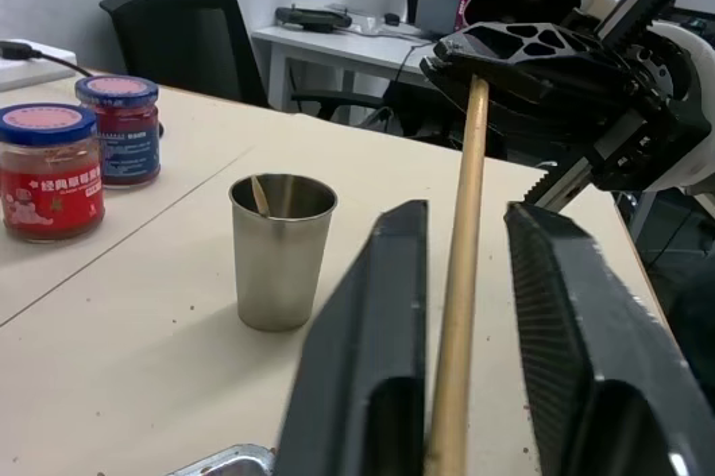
<question>How long would the metal cup be if I held it up to a ruler? Use a full sentence.</question>
<answer>Lengthwise, the metal cup comes in at around 4.0 inches.</answer>
<question>What distance is the metal cup from the camera at? Use a full sentence.</question>
<answer>From where the picture was taken, the metal cup is about 12.3 inches away.</answer>
<question>Tell me the width of the metal cup in the real world. Use a full sentence.</question>
<answer>The physical width of the metal cup comes out to 2.1 inches.</answer>
